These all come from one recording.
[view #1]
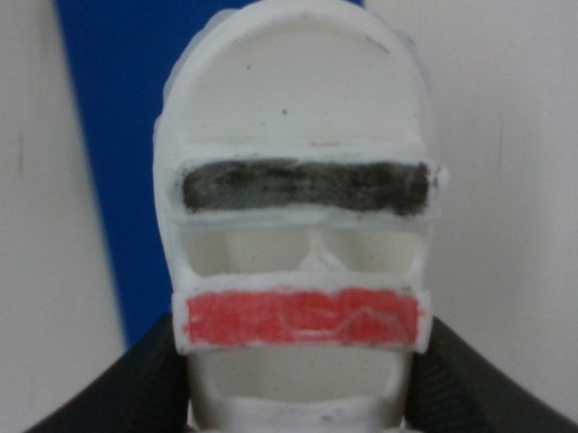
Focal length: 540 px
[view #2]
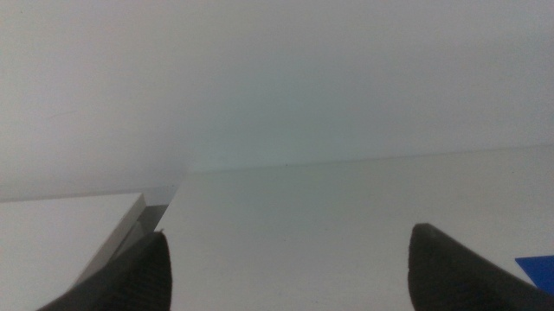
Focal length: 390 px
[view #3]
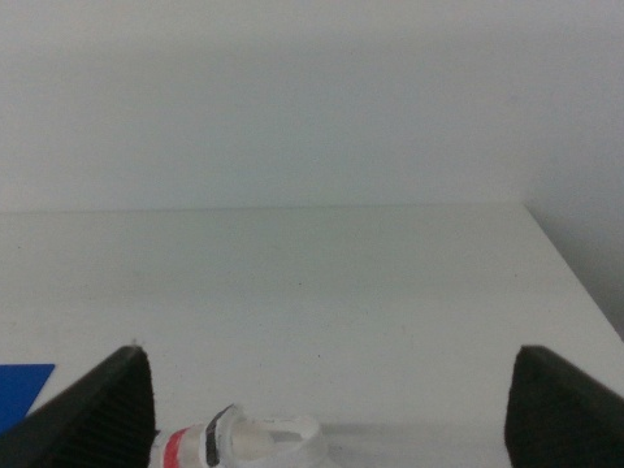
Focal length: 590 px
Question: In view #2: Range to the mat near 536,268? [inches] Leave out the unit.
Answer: 14.8

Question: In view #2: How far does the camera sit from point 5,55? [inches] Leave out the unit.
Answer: 23.7

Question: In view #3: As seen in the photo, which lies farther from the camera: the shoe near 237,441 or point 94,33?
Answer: point 94,33

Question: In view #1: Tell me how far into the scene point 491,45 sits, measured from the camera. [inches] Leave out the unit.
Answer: 7.9

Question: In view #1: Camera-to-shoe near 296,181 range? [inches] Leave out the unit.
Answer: 3.4

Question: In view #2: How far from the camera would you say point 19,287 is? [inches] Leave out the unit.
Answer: 17.0

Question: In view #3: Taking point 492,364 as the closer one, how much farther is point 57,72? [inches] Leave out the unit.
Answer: 7.3

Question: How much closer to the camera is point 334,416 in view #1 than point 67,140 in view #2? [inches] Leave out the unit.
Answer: 22.3

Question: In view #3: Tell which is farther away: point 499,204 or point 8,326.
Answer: point 499,204

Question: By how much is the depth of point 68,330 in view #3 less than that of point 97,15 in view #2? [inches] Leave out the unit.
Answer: 5.0

